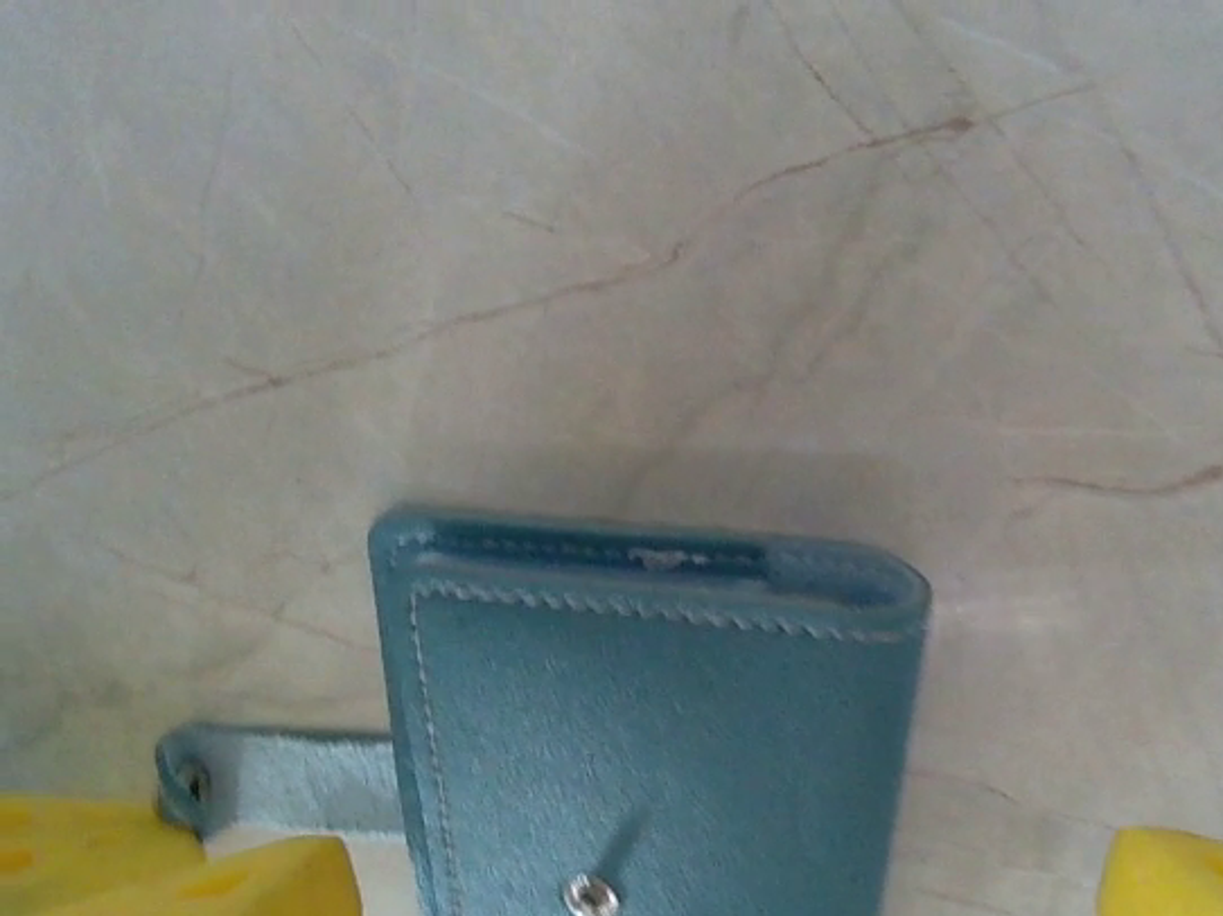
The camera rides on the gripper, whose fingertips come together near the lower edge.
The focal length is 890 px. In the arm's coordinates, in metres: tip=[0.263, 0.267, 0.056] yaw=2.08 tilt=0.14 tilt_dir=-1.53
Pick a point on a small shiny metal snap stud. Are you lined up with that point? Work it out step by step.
Small shiny metal snap stud: at (592, 899)
Spot straight below the gripper: (748, 738)
Error right in the picture ≈ -0.023 m
Error up in the picture ≈ -0.031 m
Picture right, in the arm's axes = (cos(yaw), sin(yaw)) = (cos(2.08), sin(2.08)) = (-0.487, 0.873)
Picture up, in the arm's axes = (-sin(yaw), cos(yaw)) = (-0.873, -0.487)
Move = error right × picture right + error up × picture up = -0.023 × (-0.487, 0.873) + (-0.031) × (-0.873, -0.487) = (0.038, -0.005) m
Target = tip + move = (0.263, 0.267) + (0.038, -0.005) = (0.301, 0.262) m
Distance to move = √(0.038² + (-0.005)²) = 0.038 m
Lined up (within 0.02 m)? 0.038 ≥ 0.02, so no
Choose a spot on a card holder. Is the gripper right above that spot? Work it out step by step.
Card holder: at (653, 833)
Spot straight below the gripper: (748, 738)
Error right in the picture ≈ -0.013 m
Error up in the picture ≈ -0.017 m
Picture right, in the arm's axes = (cos(yaw), sin(yaw)) = (cos(2.08), sin(2.08)) = (-0.487, 0.873)
Picture up, in the arm's axes = (-sin(yaw), cos(yaw)) = (-0.873, -0.487)
Move = error right × picture right + error up × picture up = -0.013 × (-0.487, 0.873) + (-0.017) × (-0.873, -0.487) = (0.021, -0.003) m
Target = tip + move = (0.263, 0.267) + (0.021, -0.003) = (0.284, 0.264) m
Distance to move = √(0.021² + (-0.003)²) = 0.021 m
Lined up (within 0.02 m)? 0.021 ≥ 0.02, so no
